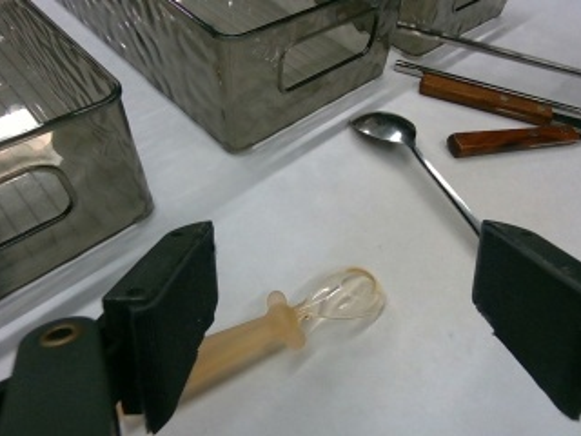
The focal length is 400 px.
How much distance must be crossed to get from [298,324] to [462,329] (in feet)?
0.26

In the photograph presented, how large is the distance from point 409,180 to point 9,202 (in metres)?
0.22

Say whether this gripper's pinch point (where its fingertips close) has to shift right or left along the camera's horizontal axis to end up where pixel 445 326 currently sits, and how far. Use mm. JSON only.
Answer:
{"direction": "right", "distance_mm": 58}

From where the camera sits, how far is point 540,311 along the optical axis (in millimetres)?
75

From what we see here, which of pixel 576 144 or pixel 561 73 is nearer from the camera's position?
pixel 576 144

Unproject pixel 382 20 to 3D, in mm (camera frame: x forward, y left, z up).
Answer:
(254, -60, 129)

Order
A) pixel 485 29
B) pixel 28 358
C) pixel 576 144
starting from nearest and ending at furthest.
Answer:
1. pixel 28 358
2. pixel 576 144
3. pixel 485 29

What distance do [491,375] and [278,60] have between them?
0.19 m

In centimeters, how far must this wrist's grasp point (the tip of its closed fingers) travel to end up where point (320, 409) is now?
8.7

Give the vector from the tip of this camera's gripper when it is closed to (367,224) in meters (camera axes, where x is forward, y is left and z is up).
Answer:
(0.107, -0.027, 0.004)

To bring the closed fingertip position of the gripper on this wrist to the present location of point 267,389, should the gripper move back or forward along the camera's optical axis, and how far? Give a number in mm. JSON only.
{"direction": "forward", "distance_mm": 53}

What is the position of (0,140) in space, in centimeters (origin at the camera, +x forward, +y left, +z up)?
(13.7, 9.6, 2.6)

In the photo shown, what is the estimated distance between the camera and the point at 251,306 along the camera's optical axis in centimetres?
18.8

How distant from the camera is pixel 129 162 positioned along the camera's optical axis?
7.08 inches

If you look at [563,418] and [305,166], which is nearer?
[563,418]

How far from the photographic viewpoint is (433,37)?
0.31 m

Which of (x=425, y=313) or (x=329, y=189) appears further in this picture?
(x=329, y=189)

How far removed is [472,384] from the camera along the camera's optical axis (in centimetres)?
17.0

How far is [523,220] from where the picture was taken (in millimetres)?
227

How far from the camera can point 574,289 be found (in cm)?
6.6

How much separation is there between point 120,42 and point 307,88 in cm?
14.0

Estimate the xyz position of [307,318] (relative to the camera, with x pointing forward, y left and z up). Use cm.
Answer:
(18.3, -0.8, -4.7)

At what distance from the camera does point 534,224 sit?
8.87 inches

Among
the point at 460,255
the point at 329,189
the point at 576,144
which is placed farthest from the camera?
the point at 576,144

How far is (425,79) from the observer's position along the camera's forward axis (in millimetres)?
290

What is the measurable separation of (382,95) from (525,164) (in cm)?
11.2

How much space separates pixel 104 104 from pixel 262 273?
0.10 m
